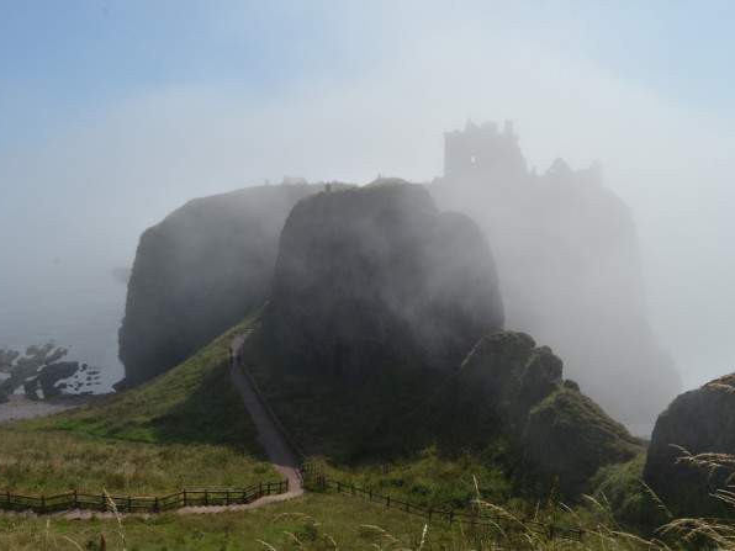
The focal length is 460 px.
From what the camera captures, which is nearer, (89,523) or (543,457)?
(89,523)

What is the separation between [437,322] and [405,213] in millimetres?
13809

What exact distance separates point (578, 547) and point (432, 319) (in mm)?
43345

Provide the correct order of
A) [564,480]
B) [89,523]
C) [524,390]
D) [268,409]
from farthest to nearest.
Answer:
[268,409] → [524,390] → [564,480] → [89,523]

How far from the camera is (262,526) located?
1908 centimetres

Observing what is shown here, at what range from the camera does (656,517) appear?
1828 cm

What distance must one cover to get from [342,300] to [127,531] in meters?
38.9

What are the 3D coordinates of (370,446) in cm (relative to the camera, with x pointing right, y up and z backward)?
(24, -1317, -3559)

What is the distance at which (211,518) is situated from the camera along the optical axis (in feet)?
66.2

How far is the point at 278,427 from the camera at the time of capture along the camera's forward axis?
133 ft

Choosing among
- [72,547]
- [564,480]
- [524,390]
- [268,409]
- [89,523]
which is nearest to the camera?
[72,547]

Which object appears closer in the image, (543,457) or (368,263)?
(543,457)

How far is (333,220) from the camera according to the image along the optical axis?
58.5 m

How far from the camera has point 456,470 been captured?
28.5 m

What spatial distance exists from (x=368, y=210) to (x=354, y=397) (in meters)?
22.1

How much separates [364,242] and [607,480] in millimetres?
37266

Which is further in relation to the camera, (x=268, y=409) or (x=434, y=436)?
(x=268, y=409)

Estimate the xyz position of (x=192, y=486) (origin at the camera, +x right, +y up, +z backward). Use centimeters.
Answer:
(-980, -1185, -2616)

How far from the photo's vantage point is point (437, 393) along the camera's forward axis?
38586mm

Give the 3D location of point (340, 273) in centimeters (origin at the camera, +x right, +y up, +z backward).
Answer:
(-319, 28, -5601)

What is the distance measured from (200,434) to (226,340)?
26.8m

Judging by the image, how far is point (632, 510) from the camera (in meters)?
19.3

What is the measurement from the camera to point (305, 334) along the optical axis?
57.1 meters
